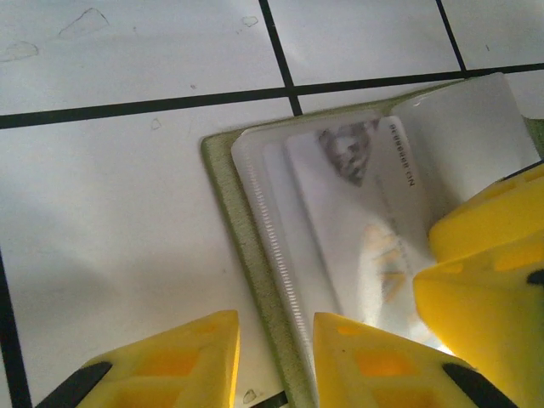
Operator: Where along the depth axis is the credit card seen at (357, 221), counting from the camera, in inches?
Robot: 4.5 inches
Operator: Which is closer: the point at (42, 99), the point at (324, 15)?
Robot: The point at (42, 99)
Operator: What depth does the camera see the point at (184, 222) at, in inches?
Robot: 4.1 inches
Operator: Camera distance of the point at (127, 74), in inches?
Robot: 4.2 inches
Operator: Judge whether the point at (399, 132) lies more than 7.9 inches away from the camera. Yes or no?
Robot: No
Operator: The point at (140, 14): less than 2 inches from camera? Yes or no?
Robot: No
